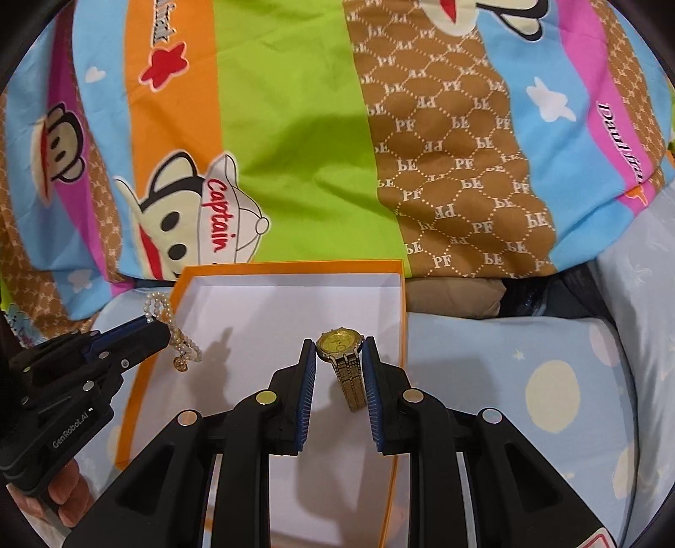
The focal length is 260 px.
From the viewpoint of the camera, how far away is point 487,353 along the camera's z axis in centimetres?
15.7

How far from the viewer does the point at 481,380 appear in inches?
5.80

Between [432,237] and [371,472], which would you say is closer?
[371,472]

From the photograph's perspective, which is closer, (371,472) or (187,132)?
(371,472)

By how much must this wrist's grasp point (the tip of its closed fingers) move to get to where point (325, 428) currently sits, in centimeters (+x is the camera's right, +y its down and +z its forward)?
(-1.0, 5.5, 1.8)

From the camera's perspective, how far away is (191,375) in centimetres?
18.7

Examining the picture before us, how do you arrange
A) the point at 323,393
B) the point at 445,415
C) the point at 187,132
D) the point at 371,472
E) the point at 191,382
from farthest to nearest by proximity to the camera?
1. the point at 187,132
2. the point at 191,382
3. the point at 323,393
4. the point at 371,472
5. the point at 445,415

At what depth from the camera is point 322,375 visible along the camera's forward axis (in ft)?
0.56

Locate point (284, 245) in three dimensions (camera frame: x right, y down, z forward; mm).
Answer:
(-55, -39, 261)

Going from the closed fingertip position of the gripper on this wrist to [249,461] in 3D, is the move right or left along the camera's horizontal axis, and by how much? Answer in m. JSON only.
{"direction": "left", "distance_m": 0.023}

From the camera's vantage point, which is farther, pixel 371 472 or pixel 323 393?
pixel 323 393

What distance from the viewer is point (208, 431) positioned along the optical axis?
0.06m

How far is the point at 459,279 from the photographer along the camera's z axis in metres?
0.23

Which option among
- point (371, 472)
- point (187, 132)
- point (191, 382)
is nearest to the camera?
point (371, 472)

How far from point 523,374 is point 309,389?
14.8cm

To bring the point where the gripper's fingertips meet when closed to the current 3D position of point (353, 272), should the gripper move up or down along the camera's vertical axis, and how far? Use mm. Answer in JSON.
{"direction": "up", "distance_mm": 45}

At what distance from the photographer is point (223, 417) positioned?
69mm

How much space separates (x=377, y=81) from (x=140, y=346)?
0.873ft

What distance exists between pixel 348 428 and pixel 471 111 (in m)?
0.27

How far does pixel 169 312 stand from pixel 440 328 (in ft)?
0.61

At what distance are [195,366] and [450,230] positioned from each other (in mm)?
246

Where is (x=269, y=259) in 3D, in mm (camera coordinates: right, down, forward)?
(-71, -25, 260)

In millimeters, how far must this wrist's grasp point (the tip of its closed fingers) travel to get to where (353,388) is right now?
20

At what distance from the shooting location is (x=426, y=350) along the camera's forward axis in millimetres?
171

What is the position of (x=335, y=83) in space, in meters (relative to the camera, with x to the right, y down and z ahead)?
(-0.003, -0.178, 0.183)

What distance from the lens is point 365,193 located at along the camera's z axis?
0.755 ft

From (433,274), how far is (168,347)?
251 millimetres
